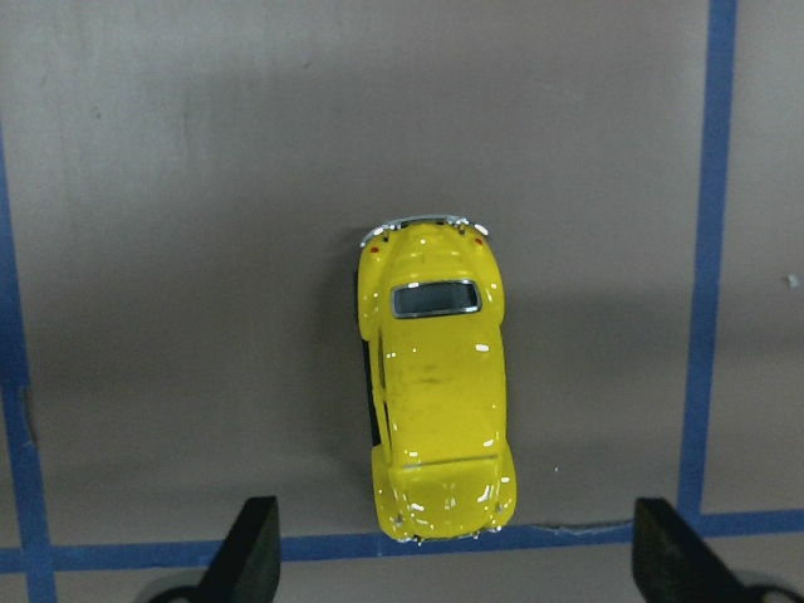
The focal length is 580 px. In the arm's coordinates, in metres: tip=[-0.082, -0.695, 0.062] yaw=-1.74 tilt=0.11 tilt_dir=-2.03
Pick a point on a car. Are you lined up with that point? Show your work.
Car: pixel (431, 295)
Where the gripper would land: (439, 481)
Error right in the image ≈ -0.001 m
Error up in the image ≈ 0.058 m
Image right, in the arm's axes = (cos(yaw), sin(yaw)) = (cos(-1.74), sin(-1.74)) = (-0.168, -0.986)
Image up, in the arm's axes = (-sin(yaw), cos(yaw)) = (0.986, -0.168)
Move = error right * image right + error up * image up = -0.001 * (-0.168, -0.986) + 0.058 * (0.986, -0.168) = (0.057, -0.009) m
Target = tip + move = (-0.082, -0.695) + (0.057, -0.009) = (-0.025, -0.704) m
Distance to move = sqrt(0.057^2 + (-0.009)^2) = 0.058 m
Lined up (within 0.02 m)? 0.058 >= 0.02, so no
